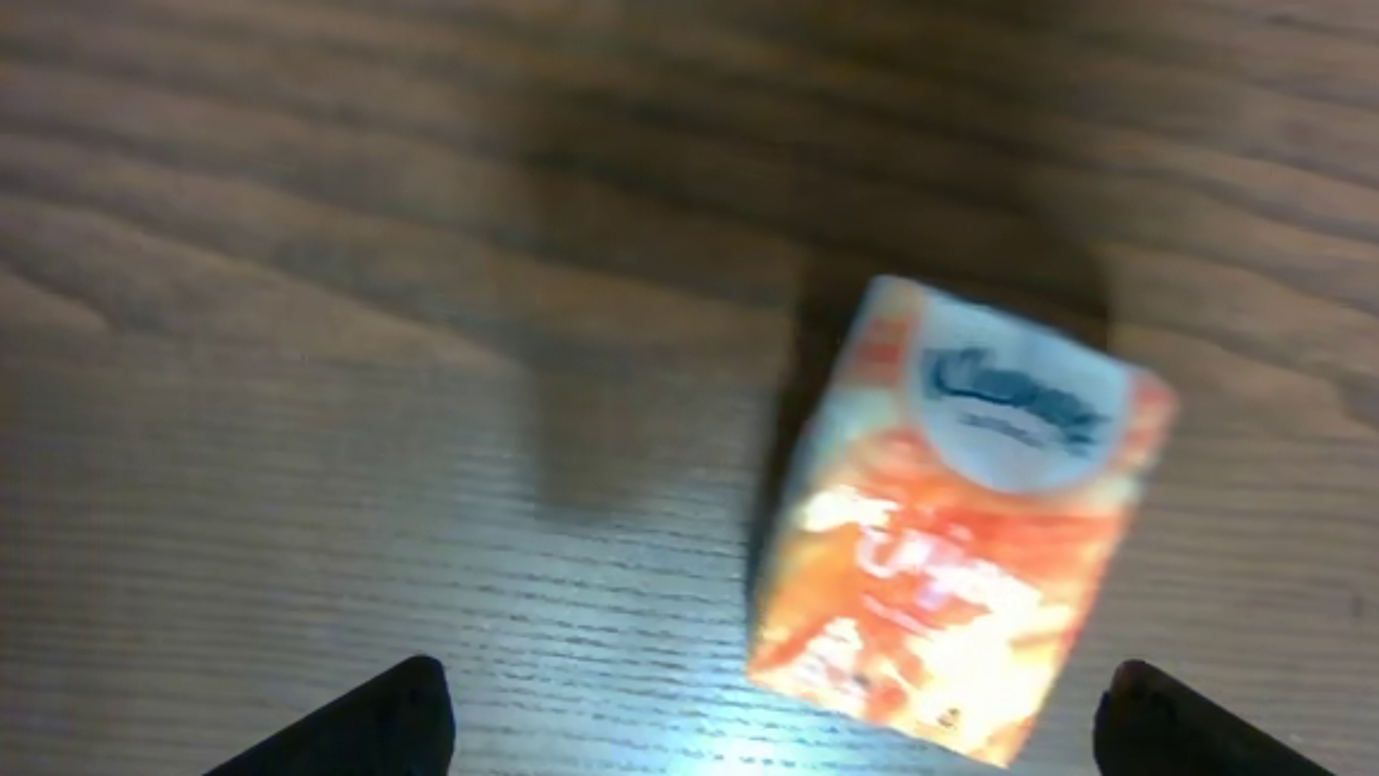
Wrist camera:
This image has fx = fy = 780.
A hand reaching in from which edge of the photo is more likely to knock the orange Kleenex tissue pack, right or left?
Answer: right
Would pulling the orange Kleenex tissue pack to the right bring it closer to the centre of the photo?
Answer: no
